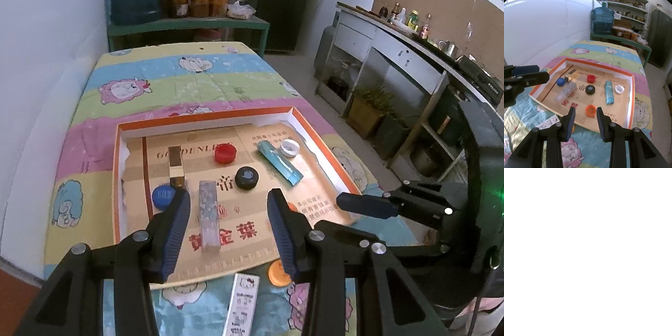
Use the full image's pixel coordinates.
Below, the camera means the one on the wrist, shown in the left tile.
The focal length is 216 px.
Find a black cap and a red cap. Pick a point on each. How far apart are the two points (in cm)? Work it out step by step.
Black cap: at (246, 177), depth ~ 26.8 cm
Red cap: at (224, 154), depth ~ 29.6 cm
Difference in the image plane ~ 4.0 cm
Depth difference = 29.6 - 26.8 = 2.8 cm
Distance = sqrt(difference in the image plane**2 + depth difference**2) = sqrt(4.0**2 + 2.8**2) = 4.9 cm
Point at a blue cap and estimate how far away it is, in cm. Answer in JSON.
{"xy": [162, 196], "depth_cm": 23.2}
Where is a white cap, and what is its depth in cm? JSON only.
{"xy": [289, 147], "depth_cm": 33.5}
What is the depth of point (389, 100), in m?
1.163
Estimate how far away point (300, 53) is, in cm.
230.9
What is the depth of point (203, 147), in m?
0.319
